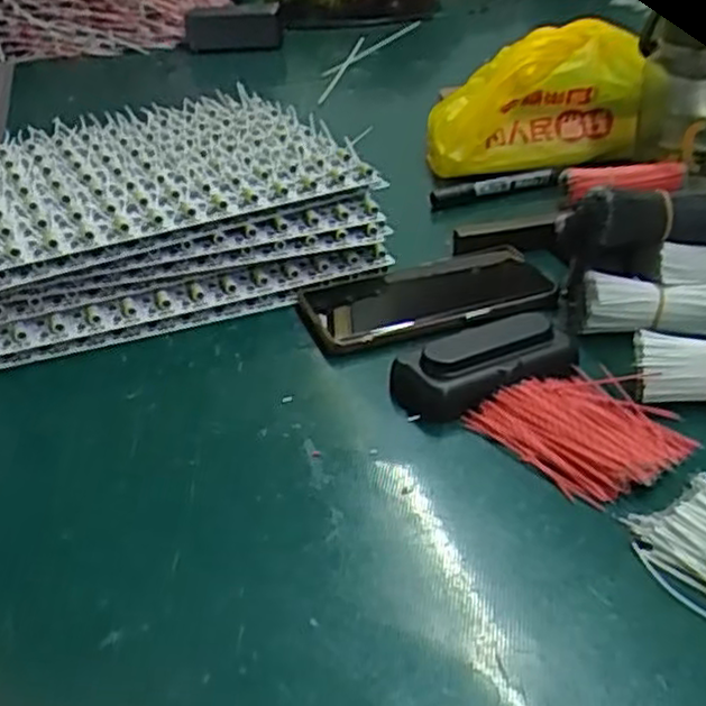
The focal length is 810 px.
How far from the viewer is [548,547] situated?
14.43 inches

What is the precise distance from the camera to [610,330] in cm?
49.4

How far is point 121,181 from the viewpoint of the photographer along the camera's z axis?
0.61 meters

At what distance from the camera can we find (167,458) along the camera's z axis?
429 mm

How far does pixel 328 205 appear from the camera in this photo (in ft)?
1.90

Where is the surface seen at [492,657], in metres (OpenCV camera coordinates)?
(0.055, 0.119, 0.316)

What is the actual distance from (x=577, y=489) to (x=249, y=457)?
0.17 m

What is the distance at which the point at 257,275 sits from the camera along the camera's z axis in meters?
0.56

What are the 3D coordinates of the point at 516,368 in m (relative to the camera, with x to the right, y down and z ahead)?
(0.091, 0.009, 0.451)

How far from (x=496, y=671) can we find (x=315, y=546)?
0.338ft

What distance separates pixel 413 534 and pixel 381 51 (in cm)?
88.0

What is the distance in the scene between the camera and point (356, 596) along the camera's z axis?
0.35m

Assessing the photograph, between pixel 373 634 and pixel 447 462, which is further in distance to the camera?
pixel 447 462

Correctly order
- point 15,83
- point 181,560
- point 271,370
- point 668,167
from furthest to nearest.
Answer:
point 15,83
point 668,167
point 271,370
point 181,560

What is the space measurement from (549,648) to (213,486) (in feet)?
0.59

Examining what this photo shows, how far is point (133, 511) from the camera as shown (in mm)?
395

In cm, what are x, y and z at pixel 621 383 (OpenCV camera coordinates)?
(14.3, 1.6, 43.2)

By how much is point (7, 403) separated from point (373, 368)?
22.0 centimetres

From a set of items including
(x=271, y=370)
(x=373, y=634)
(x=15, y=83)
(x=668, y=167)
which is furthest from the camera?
(x=15, y=83)

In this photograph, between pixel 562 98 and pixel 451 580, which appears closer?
pixel 451 580

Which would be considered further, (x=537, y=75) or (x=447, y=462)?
(x=537, y=75)

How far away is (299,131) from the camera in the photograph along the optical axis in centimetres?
67.2

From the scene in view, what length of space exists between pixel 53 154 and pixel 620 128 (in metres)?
0.47
